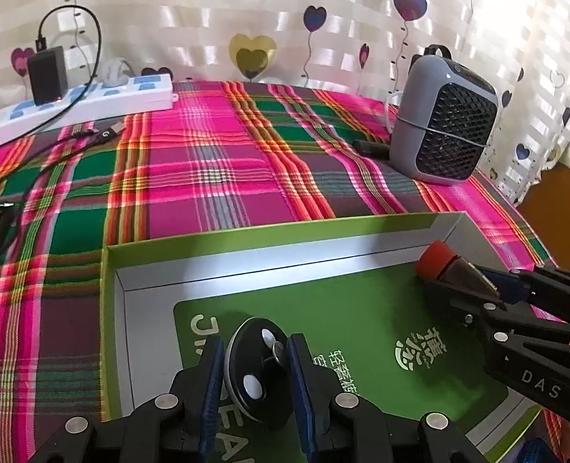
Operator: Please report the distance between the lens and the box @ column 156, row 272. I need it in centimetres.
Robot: 14cm
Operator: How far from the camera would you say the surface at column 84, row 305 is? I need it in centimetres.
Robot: 13cm
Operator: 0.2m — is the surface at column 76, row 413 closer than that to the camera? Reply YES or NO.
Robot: YES
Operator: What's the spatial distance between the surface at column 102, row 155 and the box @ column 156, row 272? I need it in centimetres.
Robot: 15cm
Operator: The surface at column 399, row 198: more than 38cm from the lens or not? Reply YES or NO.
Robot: NO
